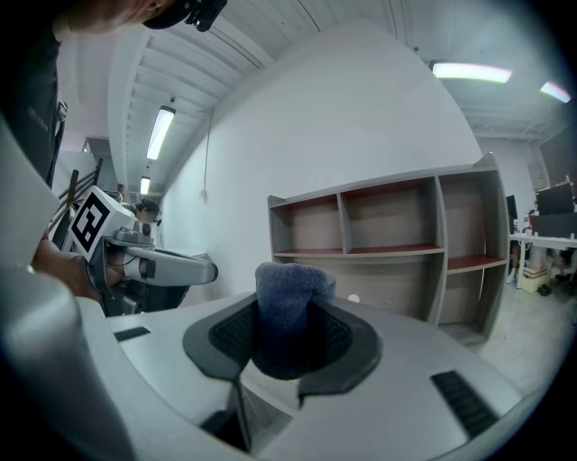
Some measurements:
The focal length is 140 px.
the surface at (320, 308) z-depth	0.080 meters
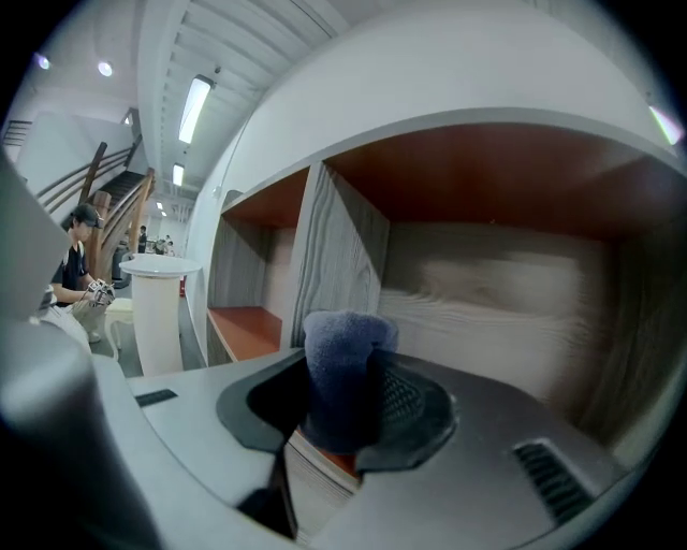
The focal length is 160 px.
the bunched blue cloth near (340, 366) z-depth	0.072 meters
